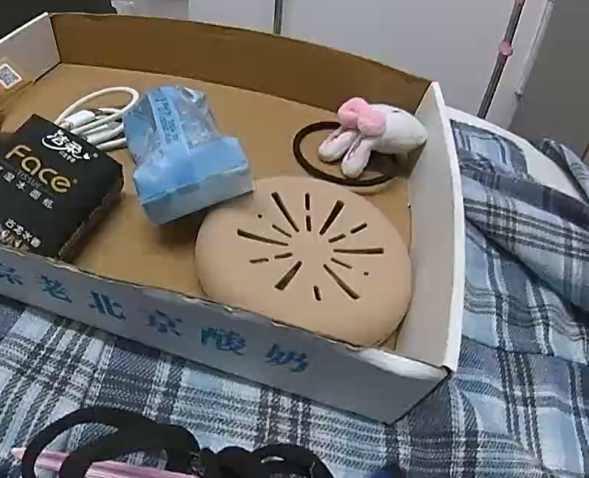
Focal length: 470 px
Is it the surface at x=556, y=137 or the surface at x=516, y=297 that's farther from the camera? Farther: the surface at x=556, y=137
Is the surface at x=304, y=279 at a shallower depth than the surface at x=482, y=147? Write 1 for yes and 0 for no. 1
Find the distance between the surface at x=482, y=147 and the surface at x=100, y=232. roughly 25.9 cm
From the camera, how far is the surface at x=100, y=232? The camera is 17.3 cm from the surface at x=100, y=232.
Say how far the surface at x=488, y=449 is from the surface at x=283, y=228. Close to 10.8 cm.
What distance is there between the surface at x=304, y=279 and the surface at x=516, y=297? The distance is about 11.7 cm.
